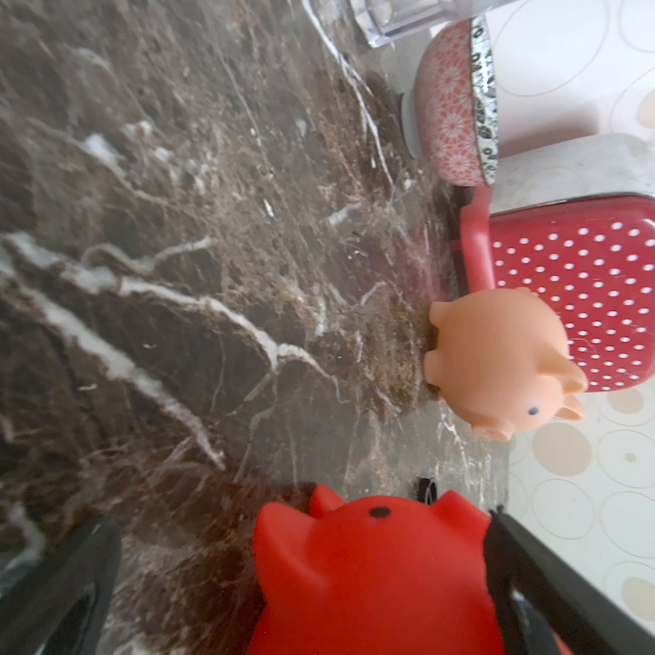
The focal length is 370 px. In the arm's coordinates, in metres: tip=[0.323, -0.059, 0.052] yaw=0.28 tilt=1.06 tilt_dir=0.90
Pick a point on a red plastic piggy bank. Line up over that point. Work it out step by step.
Red plastic piggy bank: pixel (371, 571)
Spot straight below the gripper: (190, 498)
Error right in the picture ≈ 0.029 m
Error up in the picture ≈ -0.020 m
Picture right, in the arm's axes = (cos(yaw), sin(yaw)) = (cos(0.28), sin(0.28)) = (0.961, 0.276)
Picture up, in the arm's axes = (-sin(yaw), cos(yaw)) = (-0.276, 0.961)
Move = error right × picture right + error up × picture up = 0.029 × (0.961, 0.276) + (-0.020) × (-0.276, 0.961) = (0.033, -0.011) m
Goal = tip + move = (0.323, -0.059) + (0.033, -0.011) = (0.356, -0.070) m
Length of the move = √(0.033² + (-0.011)²) = 0.035 m
Lined up before the move (within 0.02 m)? 0.035 ≥ 0.02, so no
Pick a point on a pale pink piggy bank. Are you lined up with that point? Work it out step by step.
Pale pink piggy bank: pixel (502, 371)
Spot straight below the gripper: (190, 498)
Error right in the picture ≈ 0.237 m
Error up in the picture ≈ 0.029 m
Picture right, in the arm's axes = (cos(yaw), sin(yaw)) = (cos(0.28), sin(0.28)) = (0.961, 0.276)
Picture up, in the arm's axes = (-sin(yaw), cos(yaw)) = (-0.276, 0.961)
Move = error right × picture right + error up × picture up = 0.237 × (0.961, 0.276) + 0.029 × (-0.276, 0.961) = (0.220, 0.093) m
Goal = tip + move = (0.323, -0.059) + (0.220, 0.093) = (0.543, 0.034) m
Length of the move = √(0.220² + 0.093²) = 0.239 m
Lined up (within 0.02 m)? 0.239 ≥ 0.02, so no
